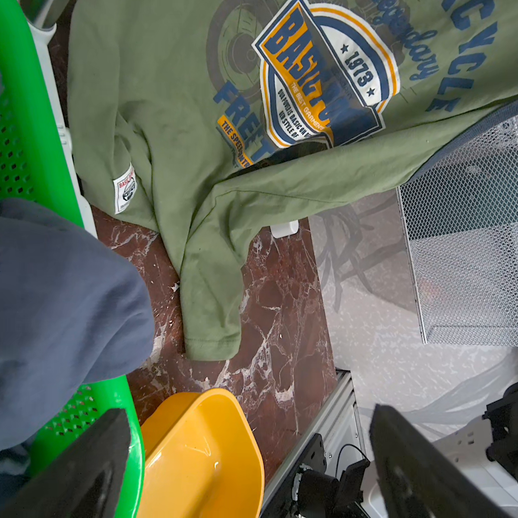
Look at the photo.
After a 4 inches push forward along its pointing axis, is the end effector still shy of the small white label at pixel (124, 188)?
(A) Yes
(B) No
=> (A)
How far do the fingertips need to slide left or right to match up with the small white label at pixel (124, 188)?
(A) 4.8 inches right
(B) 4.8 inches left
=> (B)
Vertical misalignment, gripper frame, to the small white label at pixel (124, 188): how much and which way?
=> 0.7 inches up
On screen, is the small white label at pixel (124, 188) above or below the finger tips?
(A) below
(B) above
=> (B)
